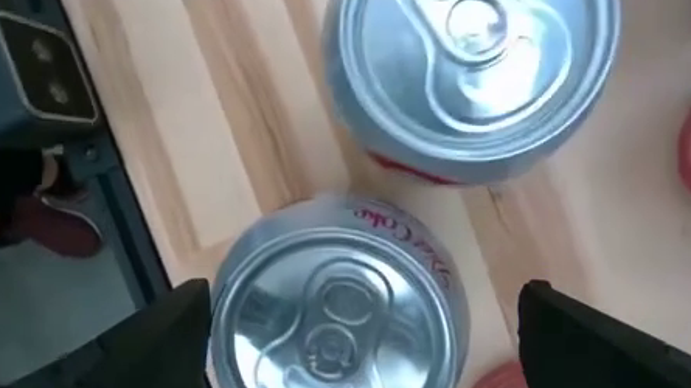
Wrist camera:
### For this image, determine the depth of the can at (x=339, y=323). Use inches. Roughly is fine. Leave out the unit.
4

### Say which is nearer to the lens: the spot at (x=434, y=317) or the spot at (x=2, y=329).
spot at (x=434, y=317)

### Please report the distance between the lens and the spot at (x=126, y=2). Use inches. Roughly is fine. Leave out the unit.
9

